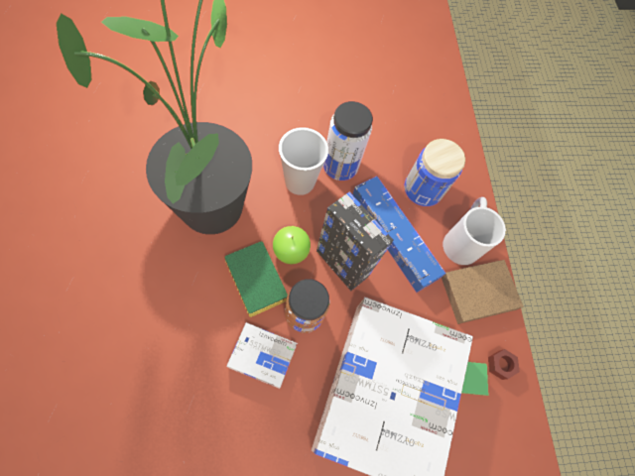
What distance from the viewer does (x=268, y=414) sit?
0.641m

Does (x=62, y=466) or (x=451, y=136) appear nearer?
(x=62, y=466)

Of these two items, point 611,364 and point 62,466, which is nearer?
point 62,466

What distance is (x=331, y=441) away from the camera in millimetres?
574

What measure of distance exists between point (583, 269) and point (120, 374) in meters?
1.430

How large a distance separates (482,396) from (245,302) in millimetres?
388

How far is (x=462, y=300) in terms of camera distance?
27.83 inches

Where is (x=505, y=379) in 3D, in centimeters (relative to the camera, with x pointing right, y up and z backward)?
(28.8, -21.6, -68.0)

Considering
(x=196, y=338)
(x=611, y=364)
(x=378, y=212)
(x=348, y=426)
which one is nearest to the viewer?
(x=348, y=426)

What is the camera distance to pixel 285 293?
680 mm

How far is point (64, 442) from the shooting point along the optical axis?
60.4cm

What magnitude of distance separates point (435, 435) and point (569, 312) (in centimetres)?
103.8

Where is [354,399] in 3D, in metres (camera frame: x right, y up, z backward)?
(0.050, -0.216, -0.596)

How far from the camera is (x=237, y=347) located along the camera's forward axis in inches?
25.38

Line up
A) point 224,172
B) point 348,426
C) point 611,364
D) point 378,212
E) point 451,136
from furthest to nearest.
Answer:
1. point 611,364
2. point 451,136
3. point 378,212
4. point 224,172
5. point 348,426

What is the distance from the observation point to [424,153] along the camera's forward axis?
2.304ft

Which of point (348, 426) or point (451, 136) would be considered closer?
point (348, 426)

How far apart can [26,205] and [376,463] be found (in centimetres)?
66.5

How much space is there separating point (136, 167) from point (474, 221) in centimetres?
58.3

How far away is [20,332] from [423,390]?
0.585 meters

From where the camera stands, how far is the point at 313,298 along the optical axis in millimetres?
605

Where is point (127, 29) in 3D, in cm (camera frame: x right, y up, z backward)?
(-17.5, 19.2, -40.9)

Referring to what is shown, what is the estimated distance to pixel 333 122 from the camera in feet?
2.216
